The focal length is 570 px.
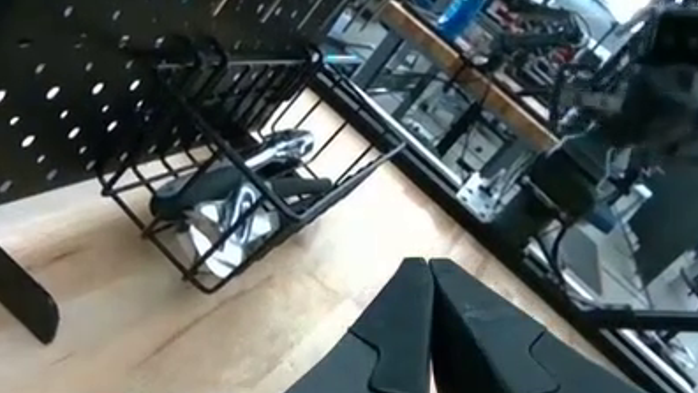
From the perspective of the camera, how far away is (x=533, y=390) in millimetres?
60

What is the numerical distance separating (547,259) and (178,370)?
57.3 cm

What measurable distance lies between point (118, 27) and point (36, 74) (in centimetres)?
3.8

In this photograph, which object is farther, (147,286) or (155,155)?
(155,155)

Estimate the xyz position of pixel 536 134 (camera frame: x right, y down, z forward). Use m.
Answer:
(0.645, -0.212, 1.918)

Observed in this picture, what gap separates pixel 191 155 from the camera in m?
0.391

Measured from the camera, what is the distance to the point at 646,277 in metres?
5.321

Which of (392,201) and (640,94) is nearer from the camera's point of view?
(640,94)

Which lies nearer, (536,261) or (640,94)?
(640,94)

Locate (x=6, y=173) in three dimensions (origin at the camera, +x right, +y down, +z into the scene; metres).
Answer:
(-0.145, -0.010, 0.250)

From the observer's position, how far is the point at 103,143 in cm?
29.7

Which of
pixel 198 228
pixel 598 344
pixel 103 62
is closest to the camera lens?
pixel 103 62

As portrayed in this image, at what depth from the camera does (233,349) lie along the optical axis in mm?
312

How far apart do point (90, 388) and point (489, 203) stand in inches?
23.97

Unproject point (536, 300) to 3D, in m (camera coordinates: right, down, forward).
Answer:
(0.231, 0.127, 0.688)

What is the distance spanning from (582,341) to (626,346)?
3.22 inches

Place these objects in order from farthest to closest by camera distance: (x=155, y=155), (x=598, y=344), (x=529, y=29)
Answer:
(x=529, y=29)
(x=598, y=344)
(x=155, y=155)

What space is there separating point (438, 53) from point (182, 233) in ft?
6.028

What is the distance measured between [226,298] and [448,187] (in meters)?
0.455

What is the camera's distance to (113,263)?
0.305 meters

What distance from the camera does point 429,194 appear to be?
73.0 centimetres

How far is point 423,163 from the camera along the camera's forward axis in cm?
75.9

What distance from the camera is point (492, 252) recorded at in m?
0.714
